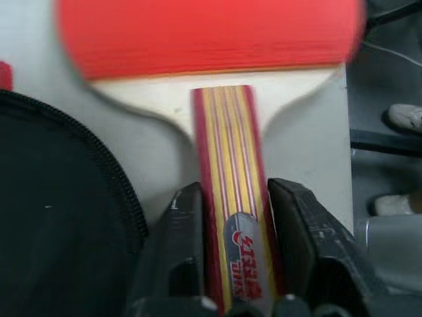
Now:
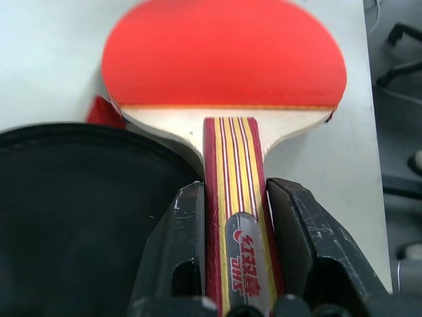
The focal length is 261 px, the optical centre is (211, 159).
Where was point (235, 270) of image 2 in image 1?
moved
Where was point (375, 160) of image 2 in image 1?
[344, 124]
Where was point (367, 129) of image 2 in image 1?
[335, 85]
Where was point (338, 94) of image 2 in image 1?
moved
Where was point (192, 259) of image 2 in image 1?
on the gripper
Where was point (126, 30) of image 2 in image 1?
out of view
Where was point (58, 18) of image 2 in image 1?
out of view
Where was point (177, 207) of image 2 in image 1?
on the gripper
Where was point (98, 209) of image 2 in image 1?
out of view
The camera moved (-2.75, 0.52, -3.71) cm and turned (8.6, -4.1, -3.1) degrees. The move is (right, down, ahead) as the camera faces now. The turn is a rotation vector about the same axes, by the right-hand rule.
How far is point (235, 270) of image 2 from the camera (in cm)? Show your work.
In image 1: it moved, so can't triangulate
Depth by eye ≈ 7.5 cm
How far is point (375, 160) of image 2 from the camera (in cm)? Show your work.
In image 1: (344, 124)
Lens distortion: small
With the camera's turn undone = (344, 124) rotated by (-8.6, 4.1, 3.1) degrees = (368, 171)
Parallax in y = 171 - 160 = 11 px
Pixels from centre = 171 - 159 = 12 px
Depth = (focal length * move down - pixels from centre * move ahead) / parallax = (261 * 0.52 - 12 * (-3.71)) / 11 = (135.72 - (-44.52)) / 11 = 180.24 / 11 = 16.4 cm
